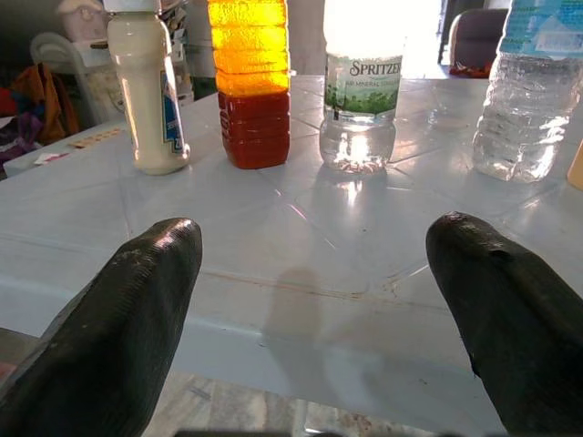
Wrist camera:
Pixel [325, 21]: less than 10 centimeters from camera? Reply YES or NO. NO
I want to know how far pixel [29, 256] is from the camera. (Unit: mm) 207 millimeters
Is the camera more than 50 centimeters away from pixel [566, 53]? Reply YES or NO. NO
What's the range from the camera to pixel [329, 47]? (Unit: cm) 28.0 centimeters
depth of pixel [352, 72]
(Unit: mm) 272 millimeters
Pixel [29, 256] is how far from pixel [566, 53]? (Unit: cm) 35.5 centimeters
